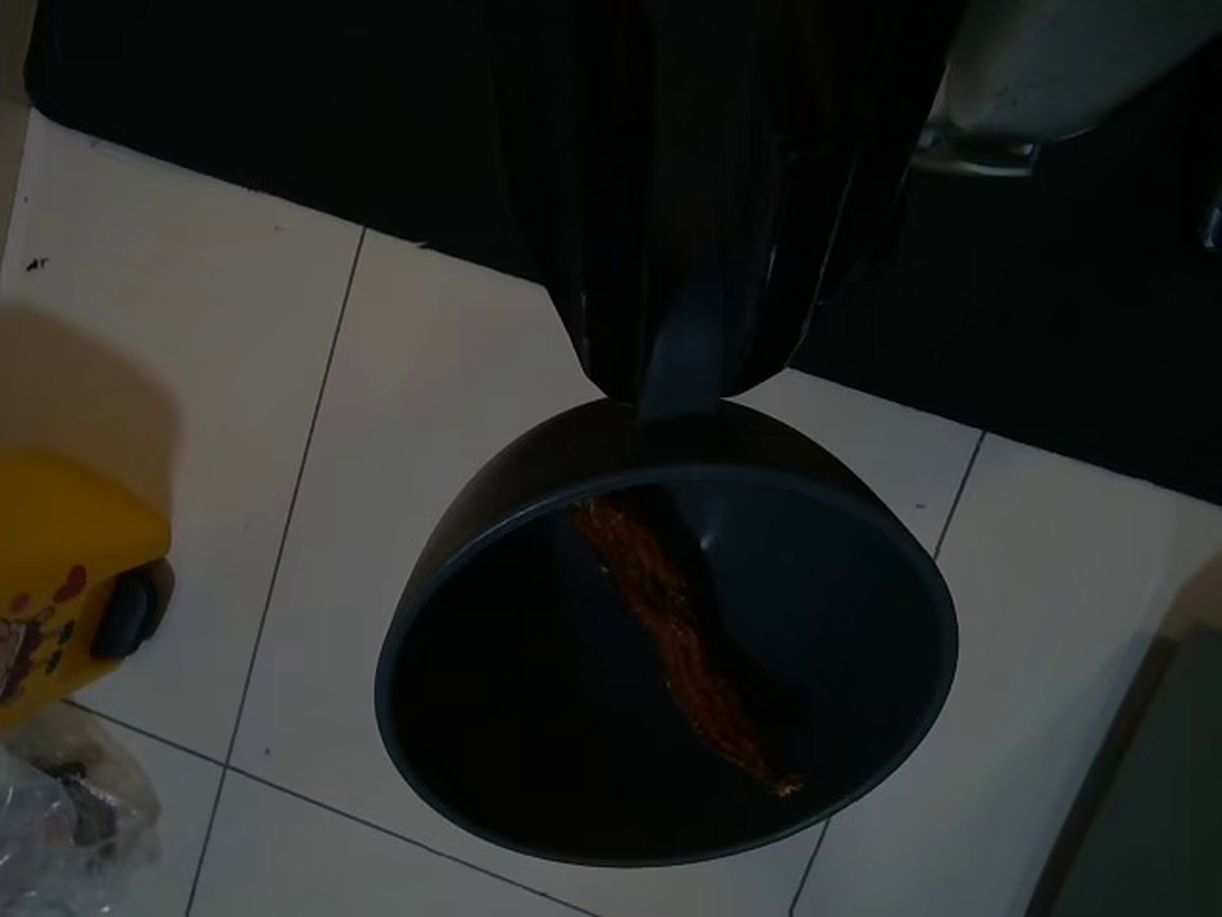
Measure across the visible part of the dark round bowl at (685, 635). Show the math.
Physical size ≈ 9.9 cm
Opposite edges: (391, 627), (954, 643)
Apparent size = sqrt((954 - 391)^2 + (643 - 627)^2) = 563 px
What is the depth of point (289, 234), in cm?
69.6
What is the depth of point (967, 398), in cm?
66.4
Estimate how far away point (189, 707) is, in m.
0.778
